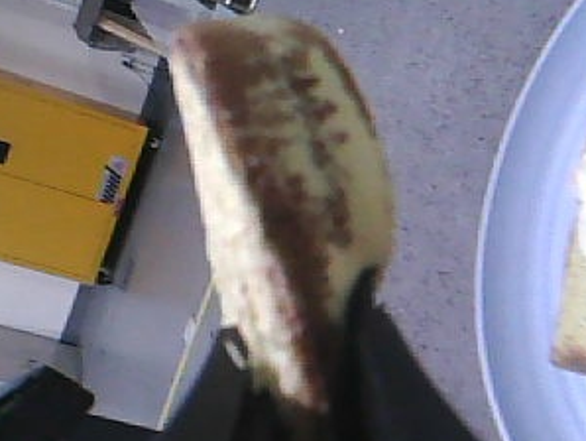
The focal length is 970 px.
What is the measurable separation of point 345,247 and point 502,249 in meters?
0.31

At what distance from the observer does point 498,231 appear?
405 mm

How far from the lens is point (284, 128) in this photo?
0.352 ft

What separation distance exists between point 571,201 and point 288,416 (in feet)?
1.05

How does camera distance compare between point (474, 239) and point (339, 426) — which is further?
point (474, 239)

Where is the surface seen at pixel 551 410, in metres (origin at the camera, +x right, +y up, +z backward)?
(0.093, -0.068, -0.359)

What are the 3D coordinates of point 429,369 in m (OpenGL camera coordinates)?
(0.066, -0.071, -0.480)

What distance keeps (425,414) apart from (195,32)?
0.05 meters

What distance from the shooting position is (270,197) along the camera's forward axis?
10.3 centimetres

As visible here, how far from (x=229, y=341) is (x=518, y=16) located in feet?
1.37

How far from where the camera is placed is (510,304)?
39.3cm

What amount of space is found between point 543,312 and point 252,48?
0.30 metres

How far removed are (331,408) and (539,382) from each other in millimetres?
289

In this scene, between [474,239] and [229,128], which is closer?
[229,128]

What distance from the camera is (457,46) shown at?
545mm

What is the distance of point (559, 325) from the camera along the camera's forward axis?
1.155 ft

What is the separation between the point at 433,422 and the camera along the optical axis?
0.09 m

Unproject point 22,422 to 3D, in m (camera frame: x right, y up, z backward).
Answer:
(-0.102, -0.075, -0.376)

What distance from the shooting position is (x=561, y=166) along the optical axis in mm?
399

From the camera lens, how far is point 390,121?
0.60 meters
